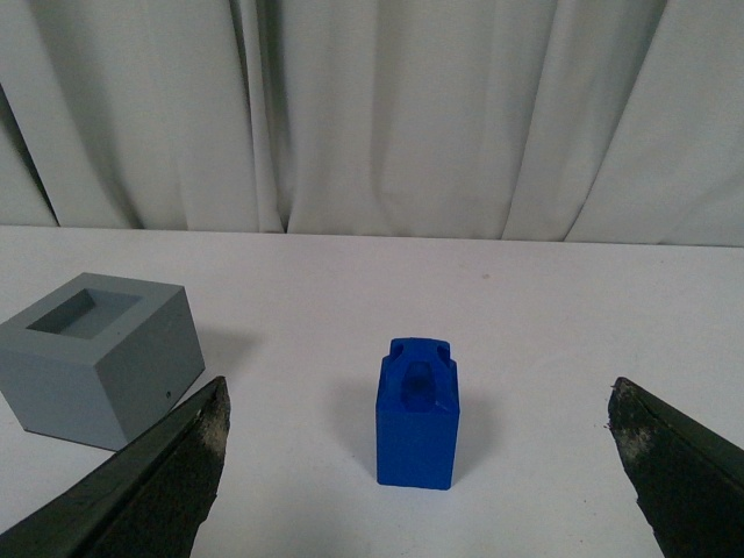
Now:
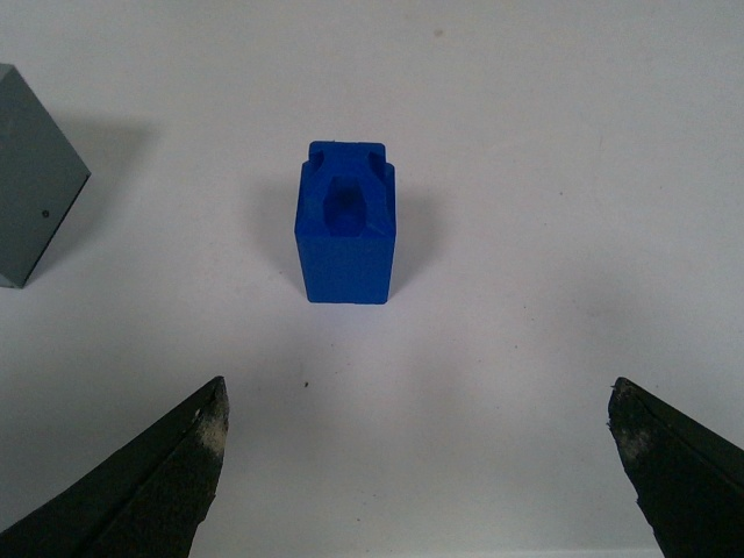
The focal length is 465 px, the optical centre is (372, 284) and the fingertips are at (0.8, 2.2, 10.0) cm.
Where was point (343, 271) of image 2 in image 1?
[412, 449]
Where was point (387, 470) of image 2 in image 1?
out of view
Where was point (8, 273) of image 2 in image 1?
[127, 433]
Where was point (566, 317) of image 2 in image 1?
[630, 515]
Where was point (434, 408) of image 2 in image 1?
out of view
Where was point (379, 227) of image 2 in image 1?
[446, 405]
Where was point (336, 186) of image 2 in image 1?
[411, 371]
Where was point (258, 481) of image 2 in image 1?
out of view
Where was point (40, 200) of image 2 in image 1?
[168, 382]
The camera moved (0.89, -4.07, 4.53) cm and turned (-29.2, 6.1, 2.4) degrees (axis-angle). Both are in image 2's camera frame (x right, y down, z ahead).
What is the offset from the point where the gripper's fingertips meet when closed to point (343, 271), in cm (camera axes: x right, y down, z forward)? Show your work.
Same point in image 1: (412, 449)
Lens distortion: small
With the camera's turn undone = (412, 449) rotated by (29.2, -6.1, -2.4) degrees = (362, 204)
Parallax in y = 204 - 271 = -67 px
Pixels from centre = 204 - 284 = -80 px
Depth = (focal length * move down - pixels from centre * move ahead) / parallax = (465 * (-4.07) - (-80) * 4.53) / (-67) = (-1892.55 - (-362.4)) / (-67) = -1530.15 / (-67) = 22.8 cm
Right of the camera = (x - centre x) * depth / focal length = (343 - 372) * 22.8 / 465 = -1.4 cm
Down from the camera = (y - centre y) * depth / focal length = (271 - 284) * 22.8 / 465 = -0.6 cm
Offset = (right, down, depth) - fingertips = (-1.4, -0.6, 22.8) - (0.8, 2.2, 10.0) = (-2.2, -2.8, 12.8) cm
If I closed now, would that point be between the fingertips? no
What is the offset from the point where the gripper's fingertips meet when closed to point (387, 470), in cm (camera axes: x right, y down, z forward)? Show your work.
Same point in image 1: out of view, so can't triangulate
Estimated depth ~ 21.9 cm
Right of the camera = (x - centre x) * depth / focal length = (387 - 372) * 21.9 / 465 = 0.7 cm
Down from the camera = (y - centre y) * depth / focal length = (470 - 284) * 21.9 / 465 = 8.8 cm
Offset = (right, down, depth) - fingertips = (0.7, 8.8, 21.9) - (0.8, 2.2, 10.0) = (-0.1, 6.6, 11.9) cm
If I closed now, would that point be between the fingertips? no
